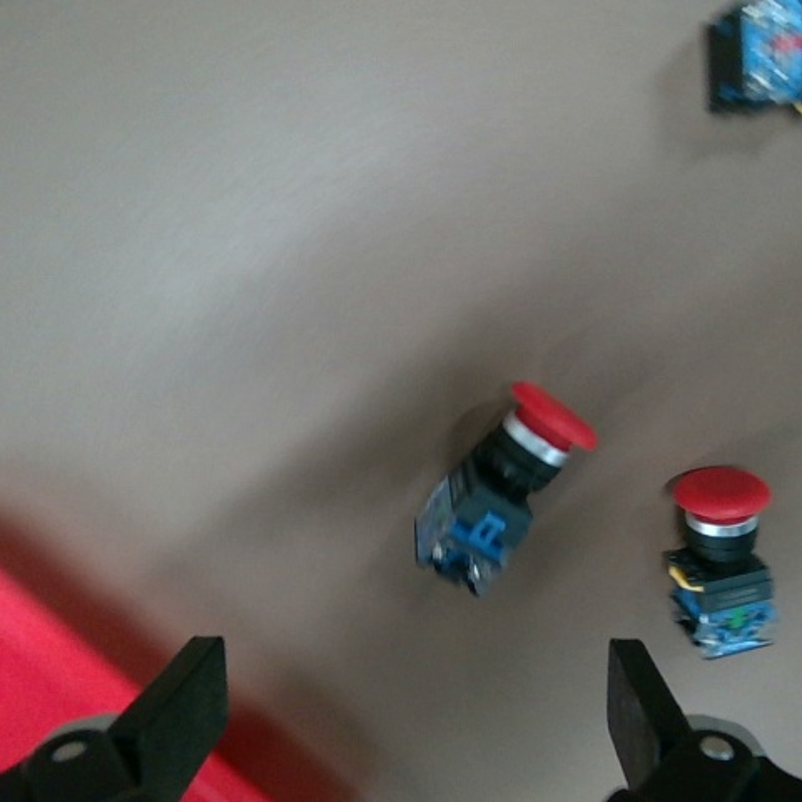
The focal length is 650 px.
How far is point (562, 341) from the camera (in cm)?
26.6
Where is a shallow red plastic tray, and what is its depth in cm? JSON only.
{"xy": [7, 672], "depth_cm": 25.7}
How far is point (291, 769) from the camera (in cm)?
29.3
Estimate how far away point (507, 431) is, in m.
0.247
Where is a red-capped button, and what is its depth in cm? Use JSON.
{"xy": [724, 493], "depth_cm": 27.1}
